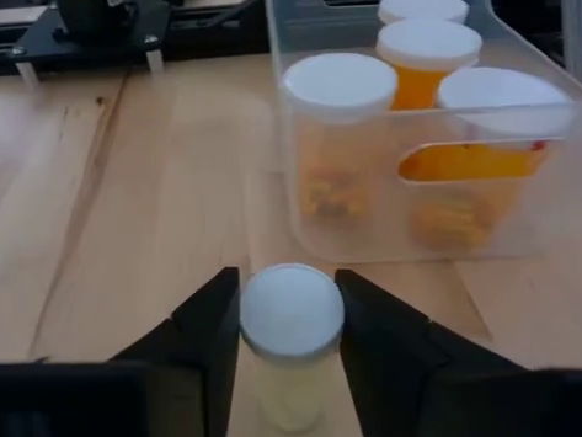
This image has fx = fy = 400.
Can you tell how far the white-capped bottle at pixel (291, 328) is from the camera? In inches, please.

Around 3.7 inches.

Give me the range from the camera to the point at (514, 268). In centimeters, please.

I'd say 18.8 centimeters.

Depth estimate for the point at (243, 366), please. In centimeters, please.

Roughly 15.0 centimeters.

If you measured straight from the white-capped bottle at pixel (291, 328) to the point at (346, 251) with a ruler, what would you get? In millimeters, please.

Straight line: 97 millimeters.

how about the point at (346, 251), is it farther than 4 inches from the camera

Yes

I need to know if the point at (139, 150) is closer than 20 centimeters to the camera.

No

